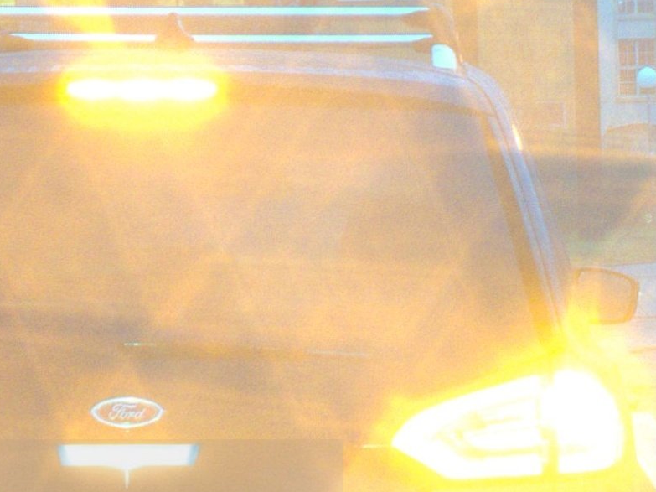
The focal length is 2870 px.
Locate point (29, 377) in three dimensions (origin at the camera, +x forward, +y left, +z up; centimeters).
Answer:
(477, 49, -21)

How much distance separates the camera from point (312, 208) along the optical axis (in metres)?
4.77

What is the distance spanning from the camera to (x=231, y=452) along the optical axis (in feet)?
15.7

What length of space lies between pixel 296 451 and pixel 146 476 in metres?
0.25

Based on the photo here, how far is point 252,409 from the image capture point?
4776 mm

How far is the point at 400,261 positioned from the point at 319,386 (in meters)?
0.25

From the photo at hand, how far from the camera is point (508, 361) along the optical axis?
475 centimetres

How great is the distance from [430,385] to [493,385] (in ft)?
0.38

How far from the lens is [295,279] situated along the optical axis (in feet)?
15.6

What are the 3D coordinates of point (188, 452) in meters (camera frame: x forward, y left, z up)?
(4.76, 0.23, -0.34)

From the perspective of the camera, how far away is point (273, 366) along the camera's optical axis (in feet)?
15.7

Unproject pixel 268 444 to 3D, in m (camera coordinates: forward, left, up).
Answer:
(4.74, 0.10, -0.32)

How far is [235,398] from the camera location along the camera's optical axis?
4696 millimetres

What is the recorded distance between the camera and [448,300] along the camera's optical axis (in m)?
4.78

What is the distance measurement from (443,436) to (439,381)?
115 millimetres

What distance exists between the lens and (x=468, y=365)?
15.6 ft

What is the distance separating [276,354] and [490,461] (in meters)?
0.41

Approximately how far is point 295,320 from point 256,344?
0.10 meters
